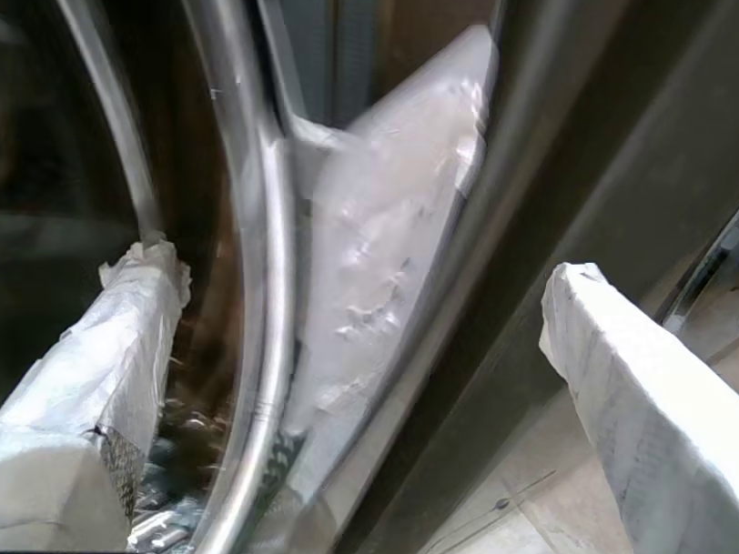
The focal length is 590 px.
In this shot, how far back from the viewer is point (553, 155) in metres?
0.22

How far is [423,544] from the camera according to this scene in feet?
1.70

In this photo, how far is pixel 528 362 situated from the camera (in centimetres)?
32.0

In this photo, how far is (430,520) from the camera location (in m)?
0.47

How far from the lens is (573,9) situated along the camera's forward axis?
0.601 ft

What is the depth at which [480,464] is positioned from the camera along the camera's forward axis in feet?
1.37
